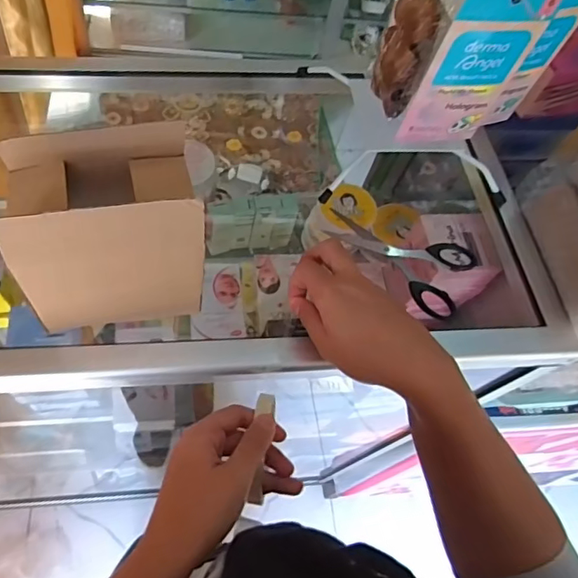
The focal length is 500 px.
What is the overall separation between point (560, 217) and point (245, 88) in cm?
160.0

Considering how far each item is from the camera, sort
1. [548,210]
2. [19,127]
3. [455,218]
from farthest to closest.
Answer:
[19,127]
[455,218]
[548,210]

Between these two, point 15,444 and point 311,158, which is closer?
point 15,444

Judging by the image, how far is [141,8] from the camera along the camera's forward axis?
1740 millimetres

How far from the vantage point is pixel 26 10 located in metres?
1.18

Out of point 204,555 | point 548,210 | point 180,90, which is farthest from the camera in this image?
point 180,90

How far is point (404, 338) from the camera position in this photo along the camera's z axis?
14.96 inches

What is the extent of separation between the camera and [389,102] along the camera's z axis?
452mm

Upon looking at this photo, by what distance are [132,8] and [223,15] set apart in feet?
1.18

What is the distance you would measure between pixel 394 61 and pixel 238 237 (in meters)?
0.37

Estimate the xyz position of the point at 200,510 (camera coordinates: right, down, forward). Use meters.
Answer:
(-0.063, 0.149, 0.344)

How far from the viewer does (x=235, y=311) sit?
2.192ft

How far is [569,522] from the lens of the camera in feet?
4.87

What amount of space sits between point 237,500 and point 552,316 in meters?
0.34

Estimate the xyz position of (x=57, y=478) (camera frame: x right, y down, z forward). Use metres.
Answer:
(-0.592, 0.473, 1.224)

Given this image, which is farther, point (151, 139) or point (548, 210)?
point (548, 210)

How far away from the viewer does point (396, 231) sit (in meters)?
0.74

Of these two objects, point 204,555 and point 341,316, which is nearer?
point 204,555

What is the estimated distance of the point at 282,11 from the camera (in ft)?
6.63

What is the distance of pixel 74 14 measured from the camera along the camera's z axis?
61.46 inches

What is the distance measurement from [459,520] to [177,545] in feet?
0.70

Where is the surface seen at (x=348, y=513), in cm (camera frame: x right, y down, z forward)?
(14.1, 58.6, 139.0)

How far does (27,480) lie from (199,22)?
1.66 meters
